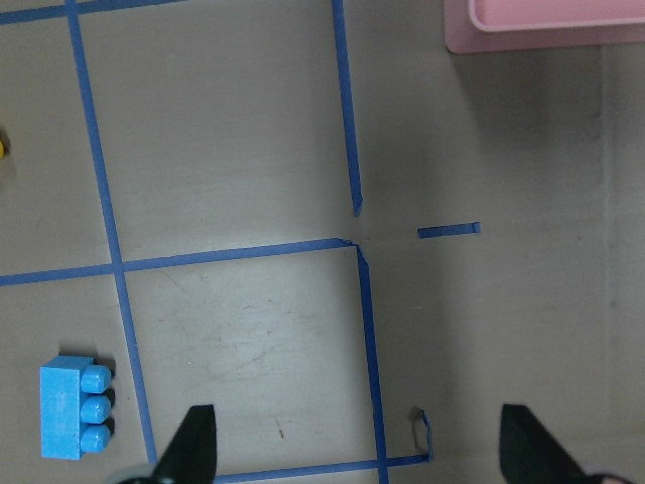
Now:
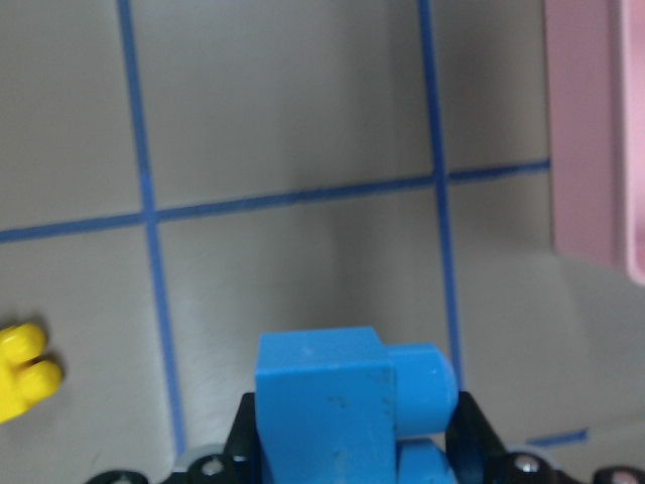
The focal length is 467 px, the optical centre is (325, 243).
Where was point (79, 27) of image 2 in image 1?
out of view
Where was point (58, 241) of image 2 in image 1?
out of view
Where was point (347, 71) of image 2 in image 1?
out of view
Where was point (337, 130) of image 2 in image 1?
out of view
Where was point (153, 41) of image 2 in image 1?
out of view
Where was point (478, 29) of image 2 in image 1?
out of view
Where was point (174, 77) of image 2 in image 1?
out of view
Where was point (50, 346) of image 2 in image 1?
out of view
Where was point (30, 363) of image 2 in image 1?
out of view
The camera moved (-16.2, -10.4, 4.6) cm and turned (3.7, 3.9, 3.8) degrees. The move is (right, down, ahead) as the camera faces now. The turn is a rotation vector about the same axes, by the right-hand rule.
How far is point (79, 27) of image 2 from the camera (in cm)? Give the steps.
Match in image 1: out of view, so can't triangulate
Depth ≈ 35.6 cm
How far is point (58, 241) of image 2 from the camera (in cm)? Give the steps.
Match in image 1: out of view, so can't triangulate
Depth ≈ 36.9 cm
